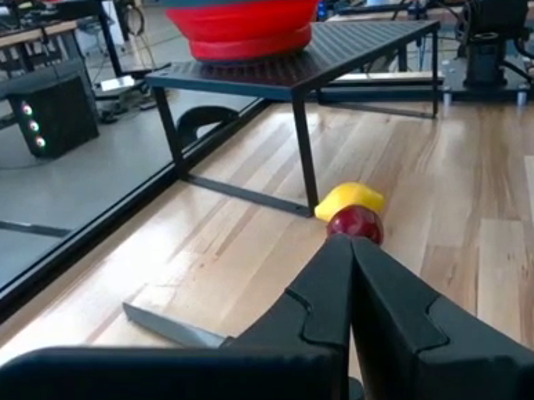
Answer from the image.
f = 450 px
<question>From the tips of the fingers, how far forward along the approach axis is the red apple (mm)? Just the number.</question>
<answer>241</answer>
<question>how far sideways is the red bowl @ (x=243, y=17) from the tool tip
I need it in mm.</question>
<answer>76 to the left</answer>
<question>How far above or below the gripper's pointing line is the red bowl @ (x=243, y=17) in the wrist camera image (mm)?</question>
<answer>63 up</answer>
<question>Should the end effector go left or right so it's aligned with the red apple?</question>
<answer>right</answer>
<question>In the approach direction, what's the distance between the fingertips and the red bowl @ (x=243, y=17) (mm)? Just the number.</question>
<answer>369</answer>
